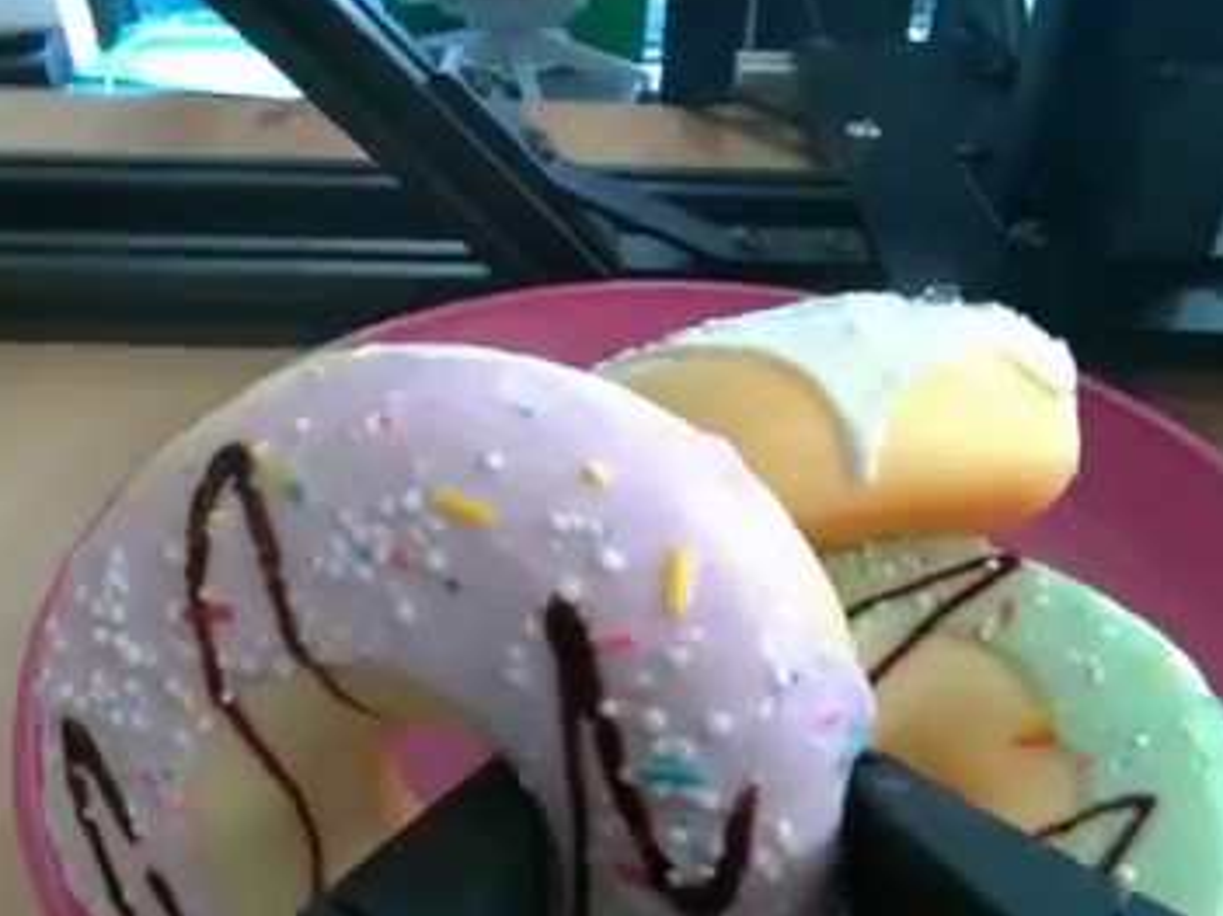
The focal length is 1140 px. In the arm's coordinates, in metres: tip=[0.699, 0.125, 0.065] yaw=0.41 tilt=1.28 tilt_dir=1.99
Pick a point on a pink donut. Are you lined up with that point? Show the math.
Pink donut: at (454, 684)
Going straight down, the gripper lands at: (702, 795)
Error right in the picture ≈ -0.021 m
Error up in the picture ≈ -0.006 m, ignoring height (the point only appears above the landing spot because of the viewpoint)
Picture right, in the arm's axes = (cos(yaw), sin(yaw)) = (cos(0.41), sin(0.41)) = (0.917, 0.399)
Picture up, in the arm's axes = (-sin(yaw), cos(yaw)) = (-0.399, 0.917)
Move = error right × picture right + error up × picture up = -0.021 × (0.917, 0.399) + (-0.006) × (-0.399, 0.917) = (-0.017, -0.014) m
Goal = tip + move = (0.699, 0.125) + (-0.017, -0.014) = (0.682, 0.111) m
Length of the move = √((-0.017)² + (-0.014)²) = 0.022 m
Lined up (within 0.02 m)? 0.022 ≥ 0.02, so no
